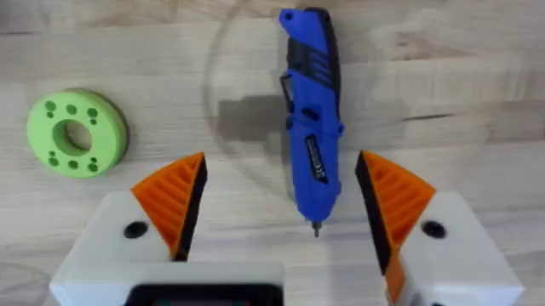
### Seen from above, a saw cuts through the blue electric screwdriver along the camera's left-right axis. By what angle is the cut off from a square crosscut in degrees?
5

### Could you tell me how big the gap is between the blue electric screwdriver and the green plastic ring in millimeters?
160

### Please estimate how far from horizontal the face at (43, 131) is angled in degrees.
2

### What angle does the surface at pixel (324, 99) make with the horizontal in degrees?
11

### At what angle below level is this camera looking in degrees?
70

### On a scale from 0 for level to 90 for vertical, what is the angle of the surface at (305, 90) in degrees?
16

